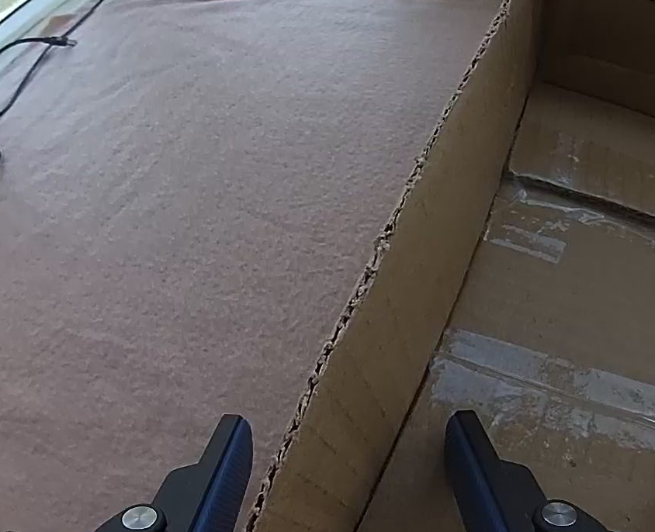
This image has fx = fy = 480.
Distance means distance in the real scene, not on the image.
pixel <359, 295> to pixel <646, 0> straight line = 19.6 cm
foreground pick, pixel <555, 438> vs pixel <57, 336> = pixel <555, 438>
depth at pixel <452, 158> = 11.9 cm
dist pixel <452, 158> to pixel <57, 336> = 15.7 cm
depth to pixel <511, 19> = 15.0 cm
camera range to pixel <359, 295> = 8.6 cm
